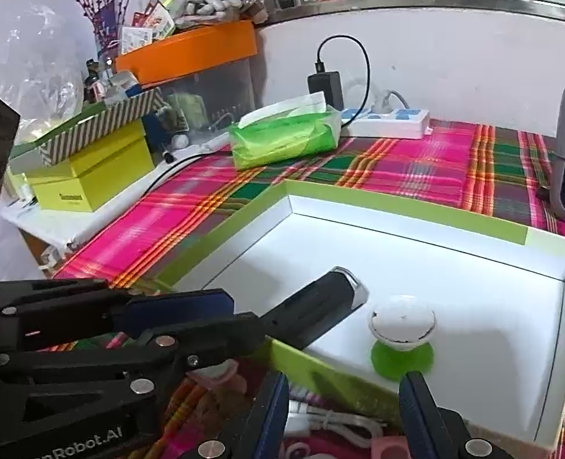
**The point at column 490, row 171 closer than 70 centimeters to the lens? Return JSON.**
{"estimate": true}

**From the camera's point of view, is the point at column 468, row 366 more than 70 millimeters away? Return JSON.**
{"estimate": true}

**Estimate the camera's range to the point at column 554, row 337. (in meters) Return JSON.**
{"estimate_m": 0.152}

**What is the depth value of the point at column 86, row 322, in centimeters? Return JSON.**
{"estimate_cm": 13.8}

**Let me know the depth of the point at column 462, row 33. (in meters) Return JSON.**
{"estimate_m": 0.454}

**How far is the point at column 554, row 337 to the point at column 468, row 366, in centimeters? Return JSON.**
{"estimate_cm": 5.9}

